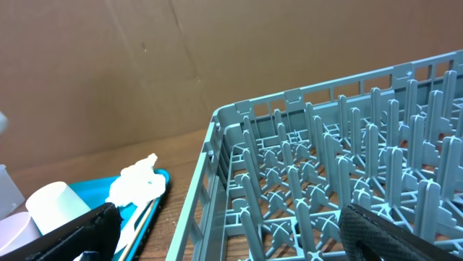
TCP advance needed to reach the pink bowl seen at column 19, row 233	7.1in.
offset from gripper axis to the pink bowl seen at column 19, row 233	Left 12.5in, down 8.5in.
